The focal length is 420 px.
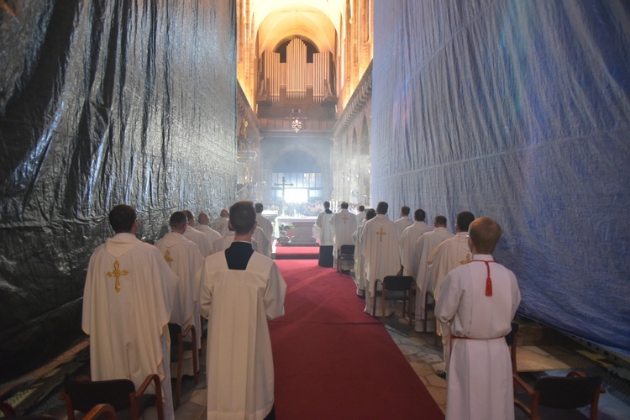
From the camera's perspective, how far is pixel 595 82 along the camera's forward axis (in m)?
3.17

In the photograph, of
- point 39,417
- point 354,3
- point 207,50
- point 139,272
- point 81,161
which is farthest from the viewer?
point 354,3

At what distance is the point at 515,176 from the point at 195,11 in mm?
6564

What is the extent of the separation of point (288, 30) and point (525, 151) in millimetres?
27125

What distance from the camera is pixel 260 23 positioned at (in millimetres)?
25531

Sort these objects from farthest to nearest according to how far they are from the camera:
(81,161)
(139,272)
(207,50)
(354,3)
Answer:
(354,3) → (207,50) → (81,161) → (139,272)

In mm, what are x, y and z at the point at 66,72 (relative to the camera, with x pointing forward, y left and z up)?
(3225, 1891, 1046)

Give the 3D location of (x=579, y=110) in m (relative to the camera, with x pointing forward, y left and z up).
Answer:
(3.36, -2.10, 0.79)

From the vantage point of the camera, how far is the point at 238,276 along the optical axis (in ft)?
8.80

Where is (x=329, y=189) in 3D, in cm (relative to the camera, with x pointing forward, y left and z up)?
(2686, -93, 131)

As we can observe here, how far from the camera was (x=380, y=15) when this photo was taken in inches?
453

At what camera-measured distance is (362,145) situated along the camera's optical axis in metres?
18.4

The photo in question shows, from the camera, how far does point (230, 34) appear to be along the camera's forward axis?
1191cm

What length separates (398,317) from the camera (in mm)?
6512

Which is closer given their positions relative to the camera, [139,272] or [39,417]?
[39,417]

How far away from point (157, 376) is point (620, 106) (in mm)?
3551

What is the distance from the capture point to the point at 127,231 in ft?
9.23

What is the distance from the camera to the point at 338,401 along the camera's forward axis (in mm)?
3744

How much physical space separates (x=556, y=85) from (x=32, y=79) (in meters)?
4.06

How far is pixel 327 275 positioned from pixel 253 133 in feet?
46.5

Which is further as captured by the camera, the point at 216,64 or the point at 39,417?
the point at 216,64

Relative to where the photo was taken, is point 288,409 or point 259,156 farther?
point 259,156

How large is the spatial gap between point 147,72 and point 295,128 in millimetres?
18829
